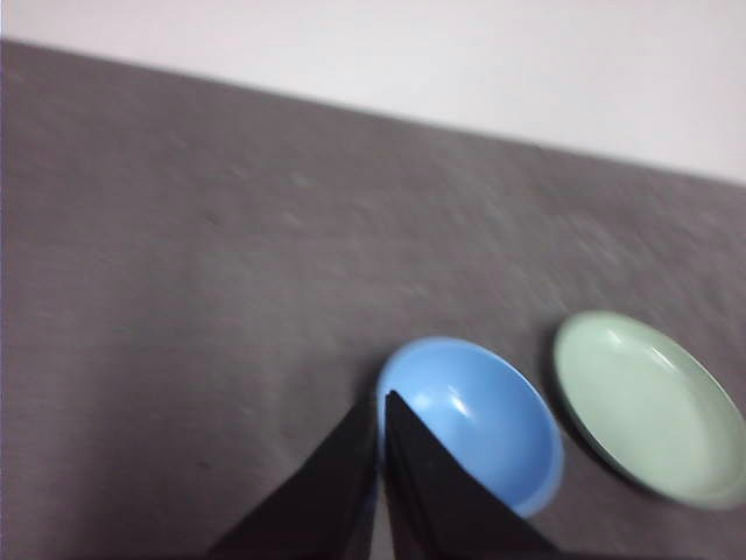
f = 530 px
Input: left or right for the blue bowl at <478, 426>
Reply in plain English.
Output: The answer is right.
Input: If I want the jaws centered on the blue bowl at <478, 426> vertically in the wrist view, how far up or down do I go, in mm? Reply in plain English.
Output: The blue bowl at <478, 426> is 181 mm down.
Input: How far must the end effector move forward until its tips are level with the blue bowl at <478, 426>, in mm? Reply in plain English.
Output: Roughly 244 mm.
